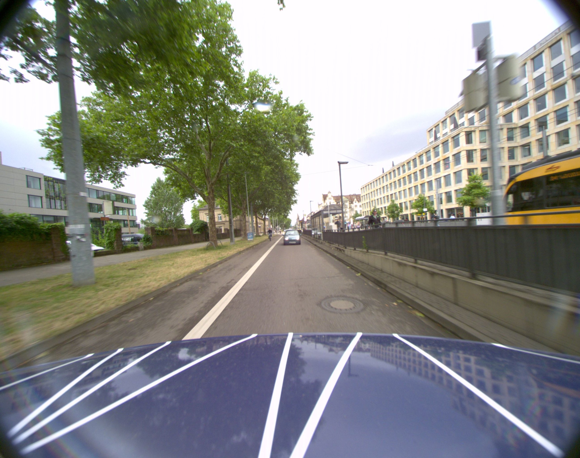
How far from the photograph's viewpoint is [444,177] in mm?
46117

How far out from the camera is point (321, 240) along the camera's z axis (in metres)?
18.0

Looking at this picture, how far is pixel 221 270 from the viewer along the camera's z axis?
859cm

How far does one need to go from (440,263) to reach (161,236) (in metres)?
27.7

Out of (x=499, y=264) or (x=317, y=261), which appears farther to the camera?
(x=317, y=261)

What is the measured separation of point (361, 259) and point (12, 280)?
47.2ft

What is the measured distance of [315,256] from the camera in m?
11.6

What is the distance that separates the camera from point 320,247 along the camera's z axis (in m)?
15.3

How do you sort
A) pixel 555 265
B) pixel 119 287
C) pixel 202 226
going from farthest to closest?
1. pixel 202 226
2. pixel 119 287
3. pixel 555 265

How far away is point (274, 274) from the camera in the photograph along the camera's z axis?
7483mm

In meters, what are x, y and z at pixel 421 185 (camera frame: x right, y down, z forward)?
(34.77, -12.30, 54.15)

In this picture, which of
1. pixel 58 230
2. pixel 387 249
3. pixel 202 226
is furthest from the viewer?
pixel 202 226

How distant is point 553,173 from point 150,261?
19616mm

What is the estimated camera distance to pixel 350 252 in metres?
9.18

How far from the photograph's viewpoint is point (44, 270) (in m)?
10.9

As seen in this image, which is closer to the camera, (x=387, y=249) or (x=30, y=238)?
(x=387, y=249)

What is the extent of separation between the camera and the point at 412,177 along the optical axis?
57236mm

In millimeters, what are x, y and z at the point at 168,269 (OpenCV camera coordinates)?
(-5395, 1673, 8971)

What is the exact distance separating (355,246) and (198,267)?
22.4ft

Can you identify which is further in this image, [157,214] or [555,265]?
[157,214]

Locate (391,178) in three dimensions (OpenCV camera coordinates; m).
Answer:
(34.62, -18.25, 70.30)

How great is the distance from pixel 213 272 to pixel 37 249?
13.1 m

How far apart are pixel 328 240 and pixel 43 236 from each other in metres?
18.5
